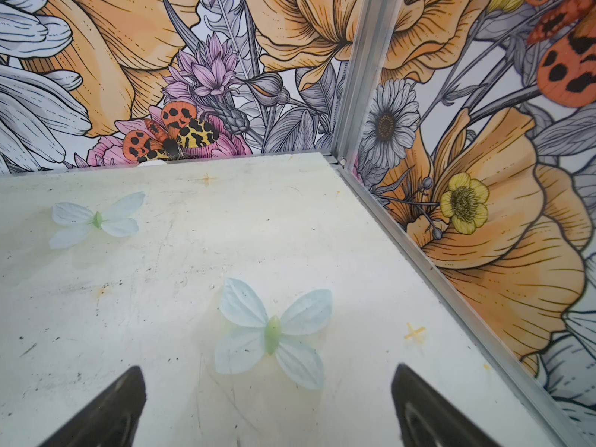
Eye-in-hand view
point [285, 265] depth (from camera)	26.1 cm
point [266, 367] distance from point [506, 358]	24.5 cm
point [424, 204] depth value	37.0 cm
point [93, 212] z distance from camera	27.7 cm
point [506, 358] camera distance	26.9 cm
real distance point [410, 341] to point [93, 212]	36.4 cm
